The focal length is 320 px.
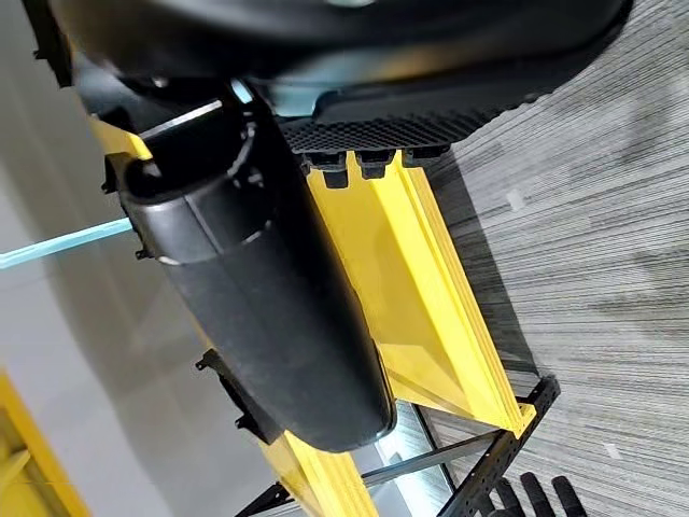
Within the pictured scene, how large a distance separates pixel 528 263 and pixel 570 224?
0.123m

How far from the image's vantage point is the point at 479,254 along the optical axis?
32.10 inches

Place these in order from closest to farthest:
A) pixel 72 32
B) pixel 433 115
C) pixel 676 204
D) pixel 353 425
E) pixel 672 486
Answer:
1. pixel 72 32
2. pixel 433 115
3. pixel 353 425
4. pixel 676 204
5. pixel 672 486

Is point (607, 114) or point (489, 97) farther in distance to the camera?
point (607, 114)

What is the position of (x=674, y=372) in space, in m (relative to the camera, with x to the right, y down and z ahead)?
(0.611, 0.194, 0.589)

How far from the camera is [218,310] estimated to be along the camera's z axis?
0.211 ft

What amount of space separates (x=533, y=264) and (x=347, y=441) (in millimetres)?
752

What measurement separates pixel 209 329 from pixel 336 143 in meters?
0.052

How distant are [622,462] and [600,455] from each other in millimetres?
45

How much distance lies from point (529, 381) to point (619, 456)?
9.09 inches

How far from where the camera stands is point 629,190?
0.543 metres

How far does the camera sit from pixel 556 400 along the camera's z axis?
0.810 m

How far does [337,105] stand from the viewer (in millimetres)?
55

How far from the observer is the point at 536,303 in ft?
2.458

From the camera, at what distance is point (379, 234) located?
0.760 meters

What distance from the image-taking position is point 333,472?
0.480 metres

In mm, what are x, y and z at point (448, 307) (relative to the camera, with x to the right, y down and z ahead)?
(221, 84, 684)

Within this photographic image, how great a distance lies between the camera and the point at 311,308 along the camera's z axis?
0.068 m

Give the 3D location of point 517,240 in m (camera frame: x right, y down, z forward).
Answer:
(0.389, -0.061, 0.728)

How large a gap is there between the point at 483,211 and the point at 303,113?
784 millimetres

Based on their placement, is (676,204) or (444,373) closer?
(676,204)

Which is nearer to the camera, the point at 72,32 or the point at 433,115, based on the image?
the point at 72,32

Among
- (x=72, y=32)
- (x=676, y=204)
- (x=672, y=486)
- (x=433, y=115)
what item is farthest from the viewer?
(x=672, y=486)
